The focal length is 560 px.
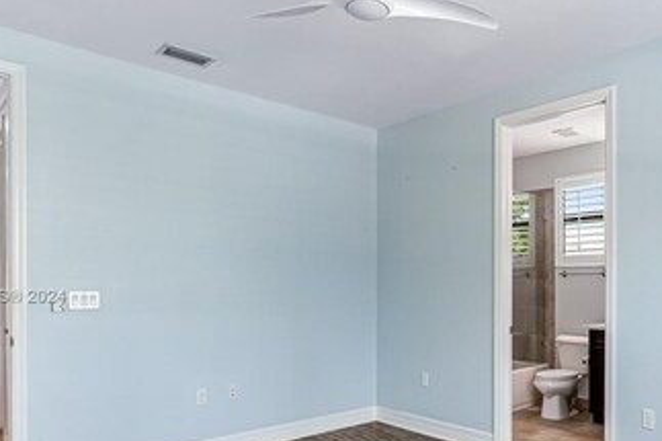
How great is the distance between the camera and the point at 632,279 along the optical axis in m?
3.08

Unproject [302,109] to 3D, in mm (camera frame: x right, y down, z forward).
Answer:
(-177, -880, 4933)

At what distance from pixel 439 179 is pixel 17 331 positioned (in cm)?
300

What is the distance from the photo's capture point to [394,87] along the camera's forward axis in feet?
13.9

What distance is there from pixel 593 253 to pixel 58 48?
474 centimetres

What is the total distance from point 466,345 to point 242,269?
180 cm

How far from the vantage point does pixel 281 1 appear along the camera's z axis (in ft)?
10.4

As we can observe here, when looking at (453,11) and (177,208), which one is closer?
(453,11)

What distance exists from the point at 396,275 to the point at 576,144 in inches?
99.0

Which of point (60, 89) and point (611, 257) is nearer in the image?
point (611, 257)

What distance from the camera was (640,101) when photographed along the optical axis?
3.17m

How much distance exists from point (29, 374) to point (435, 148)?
3177mm

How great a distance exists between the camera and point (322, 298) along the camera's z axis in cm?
487

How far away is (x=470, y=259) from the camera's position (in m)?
4.27

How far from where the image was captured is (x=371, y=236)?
5217 mm

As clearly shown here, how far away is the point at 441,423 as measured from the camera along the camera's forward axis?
14.1ft

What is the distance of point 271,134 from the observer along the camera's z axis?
4.77m

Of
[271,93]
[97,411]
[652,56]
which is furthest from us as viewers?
[271,93]

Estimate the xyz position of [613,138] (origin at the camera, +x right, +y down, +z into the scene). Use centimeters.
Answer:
(174, -52, 327)

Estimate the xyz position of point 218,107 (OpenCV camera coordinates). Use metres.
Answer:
(-0.75, -0.79, 4.54)

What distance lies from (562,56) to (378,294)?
2608 mm

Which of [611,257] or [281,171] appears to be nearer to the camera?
[611,257]

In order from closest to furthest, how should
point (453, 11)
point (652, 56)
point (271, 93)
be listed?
point (453, 11) → point (652, 56) → point (271, 93)
